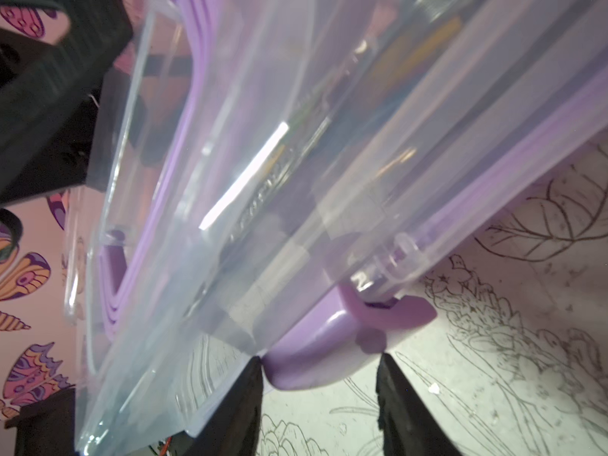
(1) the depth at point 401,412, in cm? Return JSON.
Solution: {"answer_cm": 6.8}
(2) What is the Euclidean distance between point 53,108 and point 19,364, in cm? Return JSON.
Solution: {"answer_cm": 70.8}
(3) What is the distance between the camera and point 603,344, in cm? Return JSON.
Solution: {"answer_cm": 8.9}
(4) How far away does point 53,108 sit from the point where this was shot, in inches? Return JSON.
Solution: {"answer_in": 3.0}
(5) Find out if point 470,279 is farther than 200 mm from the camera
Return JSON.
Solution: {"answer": false}
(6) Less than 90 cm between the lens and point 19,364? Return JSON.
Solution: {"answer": true}
